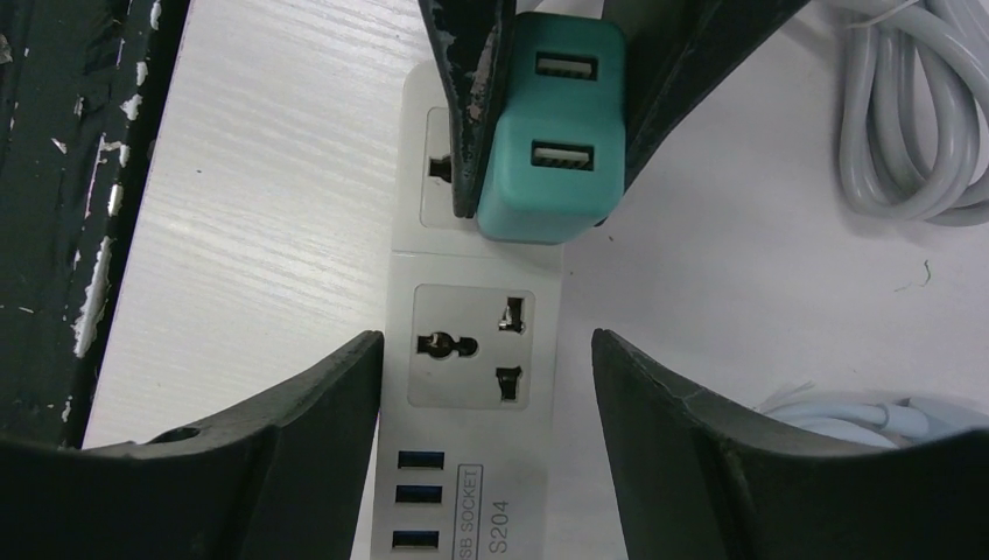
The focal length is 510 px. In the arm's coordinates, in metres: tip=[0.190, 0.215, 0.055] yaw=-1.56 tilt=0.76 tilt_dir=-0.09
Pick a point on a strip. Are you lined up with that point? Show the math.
Strip: pixel (472, 327)
Where the gripper would land if lowered vertically: (486, 338)
Gap right in the picture ≈ -0.005 m
Gap up in the picture ≈ 0.005 m
Picture right, in the arm's axes = (cos(yaw), sin(yaw)) = (cos(-1.56), sin(-1.56)) = (0.011, -1.000)
Picture up, in the arm's axes = (-sin(yaw), cos(yaw)) = (1.000, 0.011)
Move = gap right × picture right + gap up × picture up = -0.005 × (0.011, -1.000) + 0.005 × (1.000, 0.011) = (0.005, 0.005) m
Goal = tip + move = (0.190, 0.215) + (0.005, 0.005) = (0.195, 0.220) m
Distance to move = √(0.005² + 0.005²) = 0.007 m
Lined up (within 0.02 m)? 0.007 < 0.02, so yes
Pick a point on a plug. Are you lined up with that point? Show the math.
Plug: pixel (548, 128)
Where the gripper would land if lowered vertically: (486, 338)
Gap right in the picture ≈ 0.008 m
Gap up in the picture ≈ 0.052 m
Picture right, in the arm's axes = (cos(yaw), sin(yaw)) = (cos(-1.56), sin(-1.56)) = (0.011, -1.000)
Picture up, in the arm's axes = (-sin(yaw), cos(yaw)) = (1.000, 0.011)
Move = gap right × picture right + gap up × picture up = 0.008 × (0.011, -1.000) + 0.052 × (1.000, 0.011) = (0.052, -0.007) m
Goal = tip + move = (0.190, 0.215) + (0.052, -0.007) = (0.242, 0.208) m
Distance to move = √(0.052² + (-0.007)²) = 0.052 m
Lined up (within 0.02 m)? 0.052 ≥ 0.02, so no
